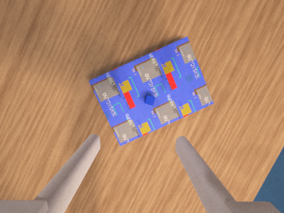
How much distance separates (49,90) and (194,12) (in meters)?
0.36

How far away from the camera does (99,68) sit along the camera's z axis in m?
0.25

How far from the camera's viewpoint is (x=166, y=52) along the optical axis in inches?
9.23

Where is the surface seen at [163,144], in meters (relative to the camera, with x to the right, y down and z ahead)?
(0.050, 0.089, 0.273)

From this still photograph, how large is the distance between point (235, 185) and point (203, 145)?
135 mm

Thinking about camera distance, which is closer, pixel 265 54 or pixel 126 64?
pixel 126 64

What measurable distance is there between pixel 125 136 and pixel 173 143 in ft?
0.38

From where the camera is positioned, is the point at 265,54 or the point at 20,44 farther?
the point at 265,54

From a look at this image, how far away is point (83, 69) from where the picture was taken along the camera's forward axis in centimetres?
25.3

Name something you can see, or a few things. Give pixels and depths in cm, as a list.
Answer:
- book [156,79]: 23.8 cm
- cube [149,100]: 22.3 cm

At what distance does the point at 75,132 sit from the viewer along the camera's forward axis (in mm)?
262

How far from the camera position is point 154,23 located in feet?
0.83

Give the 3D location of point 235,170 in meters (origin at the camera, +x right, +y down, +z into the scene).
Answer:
(0.227, 0.156, 0.285)

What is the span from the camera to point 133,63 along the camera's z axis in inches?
9.19

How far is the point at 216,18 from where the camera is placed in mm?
257

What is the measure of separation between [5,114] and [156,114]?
12.79 inches

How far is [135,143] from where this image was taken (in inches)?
10.62

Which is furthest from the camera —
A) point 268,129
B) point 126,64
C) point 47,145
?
point 268,129
